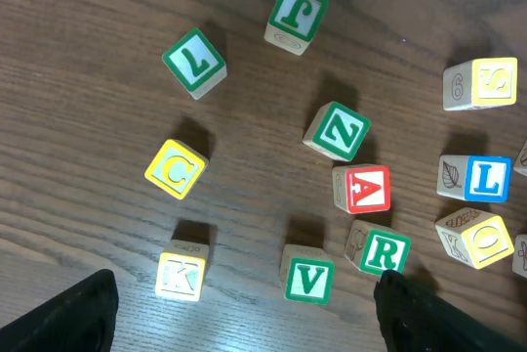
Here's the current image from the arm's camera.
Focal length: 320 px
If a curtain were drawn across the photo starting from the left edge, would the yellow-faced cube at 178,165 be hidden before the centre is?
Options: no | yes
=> yes
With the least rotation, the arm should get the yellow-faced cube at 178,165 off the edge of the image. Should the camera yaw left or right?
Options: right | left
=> right
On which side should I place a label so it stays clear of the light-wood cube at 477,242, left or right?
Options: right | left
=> left
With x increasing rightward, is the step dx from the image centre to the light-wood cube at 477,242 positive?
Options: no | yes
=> yes
